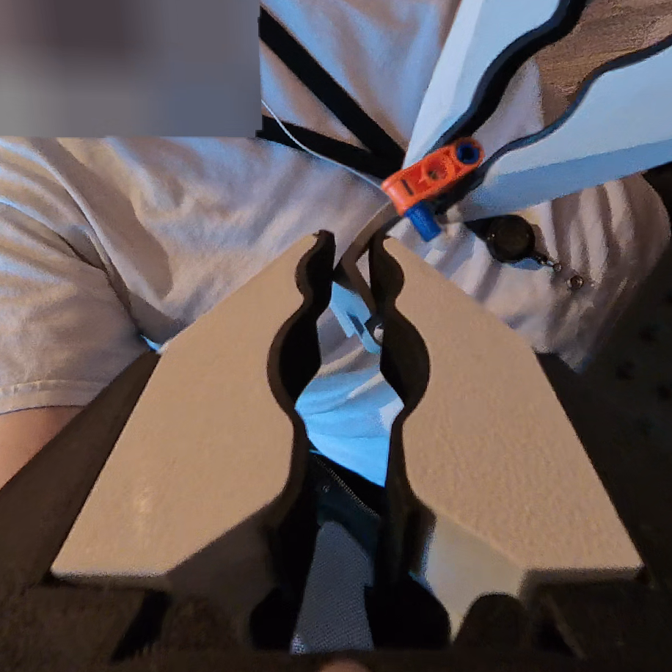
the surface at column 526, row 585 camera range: 6.5 centimetres
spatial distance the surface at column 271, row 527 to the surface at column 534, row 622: 3.0 centimetres
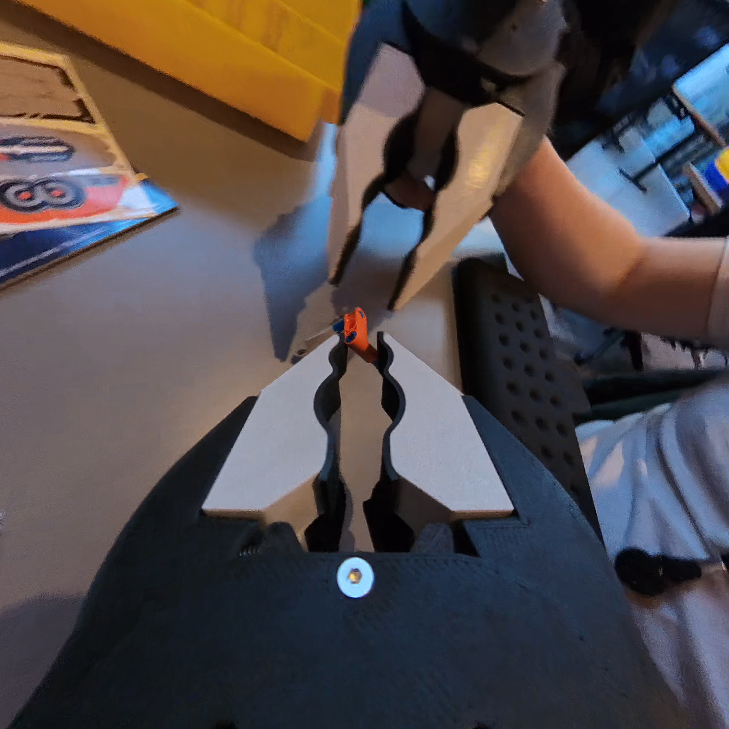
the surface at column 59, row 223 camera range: 15.3 centimetres
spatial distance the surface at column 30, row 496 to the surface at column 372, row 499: 14.4 centimetres
